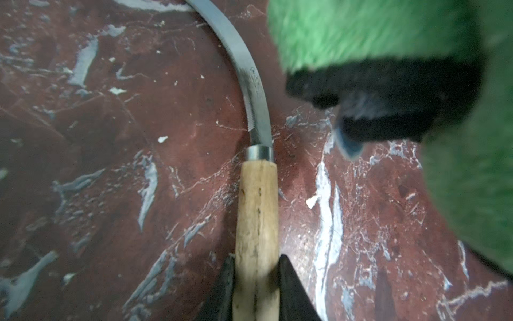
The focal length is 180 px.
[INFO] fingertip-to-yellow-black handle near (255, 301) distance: 2 centimeters
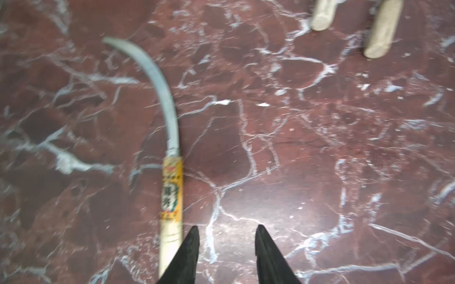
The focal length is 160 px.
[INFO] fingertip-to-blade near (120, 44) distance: 24 centimeters
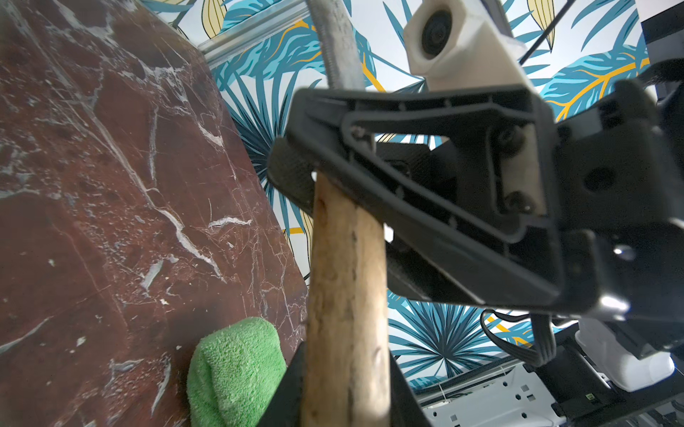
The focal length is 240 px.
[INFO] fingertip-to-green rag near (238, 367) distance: 16 centimeters
